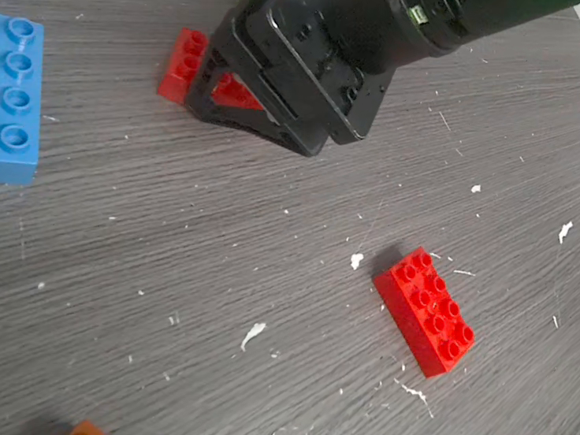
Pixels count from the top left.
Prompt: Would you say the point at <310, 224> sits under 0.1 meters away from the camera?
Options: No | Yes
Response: No

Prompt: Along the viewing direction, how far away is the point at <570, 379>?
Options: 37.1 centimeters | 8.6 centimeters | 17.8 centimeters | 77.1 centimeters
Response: 37.1 centimeters

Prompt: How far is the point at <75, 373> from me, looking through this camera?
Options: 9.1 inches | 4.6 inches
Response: 9.1 inches

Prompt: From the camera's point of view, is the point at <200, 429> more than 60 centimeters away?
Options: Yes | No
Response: No

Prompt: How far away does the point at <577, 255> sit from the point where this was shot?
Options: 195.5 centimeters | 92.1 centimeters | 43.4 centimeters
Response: 43.4 centimeters

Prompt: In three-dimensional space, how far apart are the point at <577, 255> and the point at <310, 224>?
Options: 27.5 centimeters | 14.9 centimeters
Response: 27.5 centimeters

